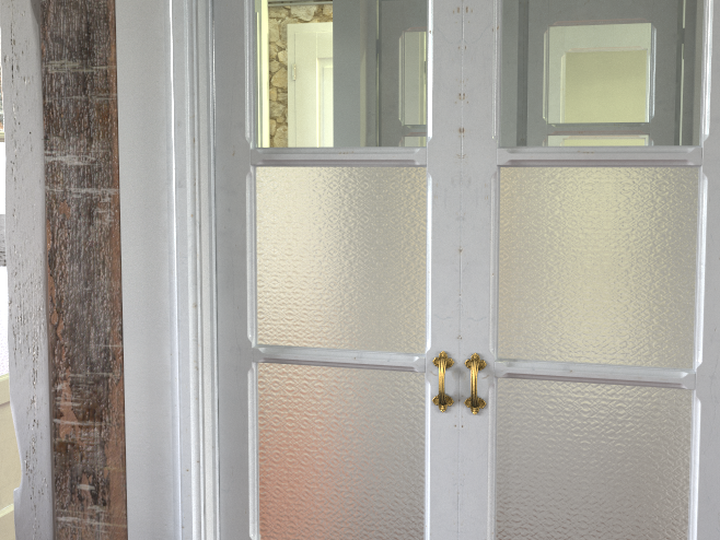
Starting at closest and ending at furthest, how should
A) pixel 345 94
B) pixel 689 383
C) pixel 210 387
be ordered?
pixel 689 383, pixel 345 94, pixel 210 387

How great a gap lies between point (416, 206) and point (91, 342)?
765mm

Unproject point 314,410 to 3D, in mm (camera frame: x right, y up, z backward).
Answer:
(-94, -292, -2024)

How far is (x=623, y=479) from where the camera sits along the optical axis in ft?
6.11

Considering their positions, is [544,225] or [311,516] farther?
[311,516]

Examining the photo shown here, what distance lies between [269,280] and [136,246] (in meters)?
0.29

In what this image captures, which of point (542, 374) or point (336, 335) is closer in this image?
point (542, 374)

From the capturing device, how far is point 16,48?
2109 mm

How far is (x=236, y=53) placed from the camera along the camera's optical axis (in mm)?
1966

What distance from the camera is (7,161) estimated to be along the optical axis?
2.15 meters

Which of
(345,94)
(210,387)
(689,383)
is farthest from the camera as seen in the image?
(210,387)

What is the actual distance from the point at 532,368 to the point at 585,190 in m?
0.36

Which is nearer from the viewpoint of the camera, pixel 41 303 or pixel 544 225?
pixel 544 225

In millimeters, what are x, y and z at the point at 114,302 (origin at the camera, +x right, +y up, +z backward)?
(-522, -68, -2061)

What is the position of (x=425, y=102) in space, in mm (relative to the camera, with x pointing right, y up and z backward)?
(127, 329, -1885)

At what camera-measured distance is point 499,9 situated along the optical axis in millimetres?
1820

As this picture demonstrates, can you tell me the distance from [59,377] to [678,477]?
4.25ft

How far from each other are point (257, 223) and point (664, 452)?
0.92m

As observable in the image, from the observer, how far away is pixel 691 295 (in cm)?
179

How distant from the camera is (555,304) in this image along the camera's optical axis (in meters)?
1.86

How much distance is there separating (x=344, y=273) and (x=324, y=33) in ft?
1.59

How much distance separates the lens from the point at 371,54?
1.90m

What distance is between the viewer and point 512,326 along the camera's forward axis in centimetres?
189
